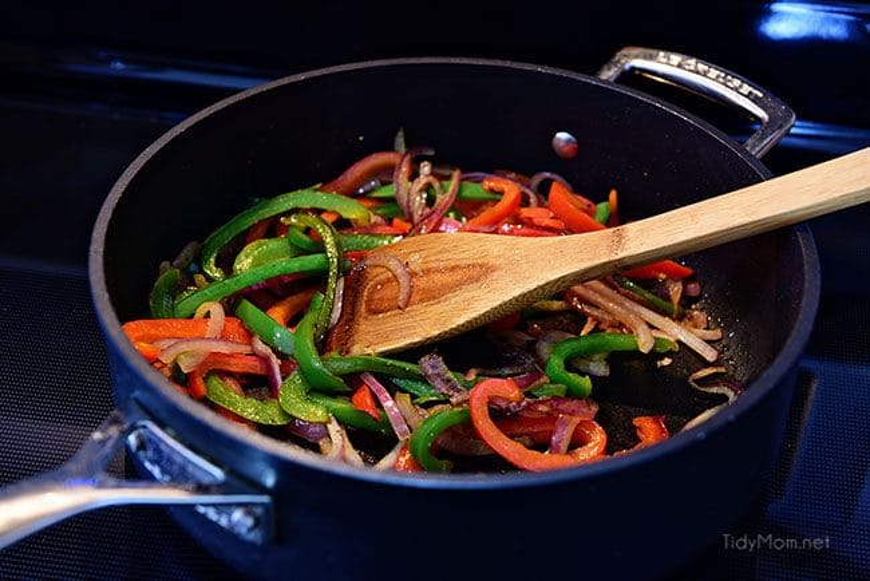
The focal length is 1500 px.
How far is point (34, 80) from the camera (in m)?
0.715
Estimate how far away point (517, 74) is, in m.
0.619
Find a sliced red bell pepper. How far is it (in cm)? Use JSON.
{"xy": [514, 446], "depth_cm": 52.0}
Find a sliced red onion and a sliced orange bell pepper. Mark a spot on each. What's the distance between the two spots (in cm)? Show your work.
Sliced red onion: pixel (659, 321), depth ≈ 59.3 cm
Sliced orange bell pepper: pixel (182, 329), depth ≈ 55.9 cm
Gap across the image ≈ 18.3 cm
Depth gap = 59.3 - 55.9 = 3.4 cm
Straight-line distance = √(gap across the image² + depth gap²) = √(18.3² + 3.4²) = 18.6 cm
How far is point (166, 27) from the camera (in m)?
0.685
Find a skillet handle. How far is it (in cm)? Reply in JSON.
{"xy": [710, 89], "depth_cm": 59.3}
